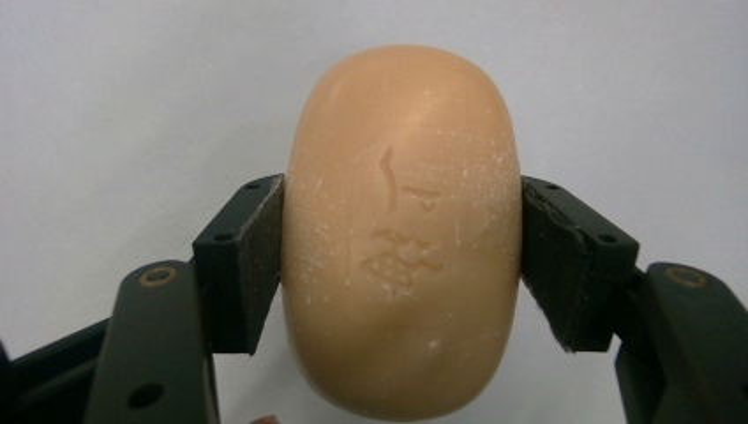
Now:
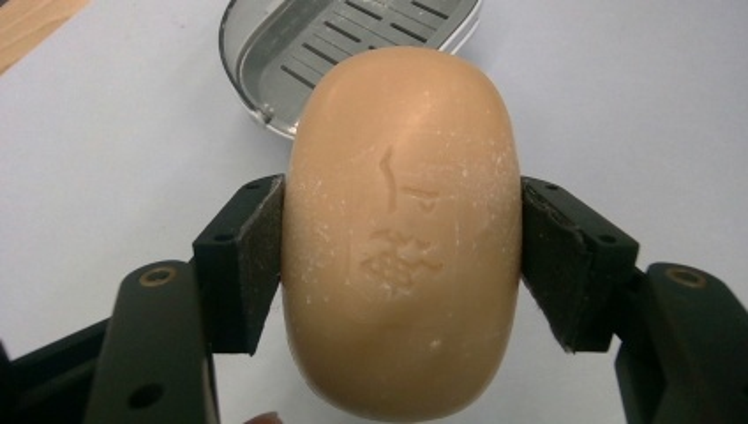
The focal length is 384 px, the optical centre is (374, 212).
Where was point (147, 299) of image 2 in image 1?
on the gripper
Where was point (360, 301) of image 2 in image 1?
moved
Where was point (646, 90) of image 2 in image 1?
out of view
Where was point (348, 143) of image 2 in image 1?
moved
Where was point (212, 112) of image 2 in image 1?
out of view
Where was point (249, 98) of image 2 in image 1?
out of view
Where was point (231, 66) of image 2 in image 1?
out of view
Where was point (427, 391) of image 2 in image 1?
moved
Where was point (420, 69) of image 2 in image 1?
moved
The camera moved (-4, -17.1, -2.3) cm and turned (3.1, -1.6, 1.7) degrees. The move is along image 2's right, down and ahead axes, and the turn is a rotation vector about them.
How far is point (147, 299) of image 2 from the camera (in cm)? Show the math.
Match in image 1: it moves with the camera, so can't triangulate
Depth by eye ≈ 6.4 cm
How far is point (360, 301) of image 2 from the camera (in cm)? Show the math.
Match in image 1: it moved, so can't triangulate
Depth by eye ≈ 7.7 cm
